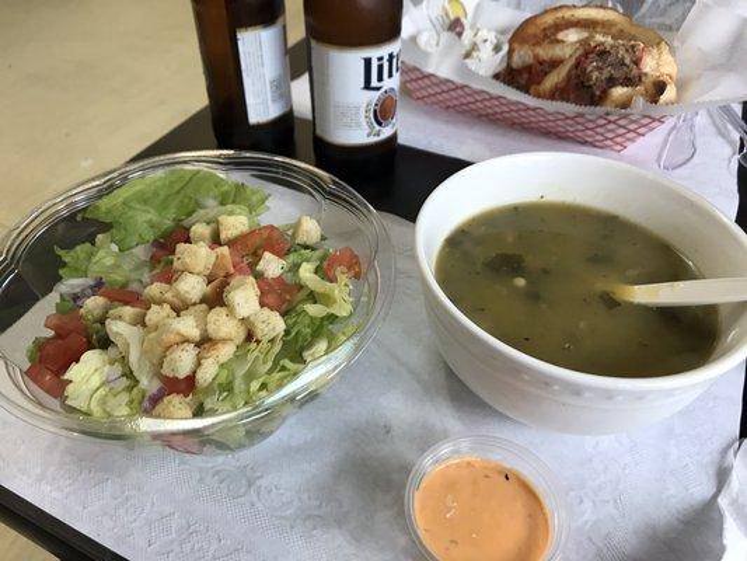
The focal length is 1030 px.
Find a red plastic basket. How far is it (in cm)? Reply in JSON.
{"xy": [529, 114], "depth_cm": 71.1}
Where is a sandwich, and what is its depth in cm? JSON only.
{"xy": [590, 59], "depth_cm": 69.9}
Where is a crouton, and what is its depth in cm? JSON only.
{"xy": [241, 296], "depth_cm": 51.8}
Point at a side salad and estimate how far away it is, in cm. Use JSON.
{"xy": [191, 302], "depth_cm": 53.6}
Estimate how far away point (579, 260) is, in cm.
53.4
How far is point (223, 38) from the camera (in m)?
0.665
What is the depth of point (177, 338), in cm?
50.7
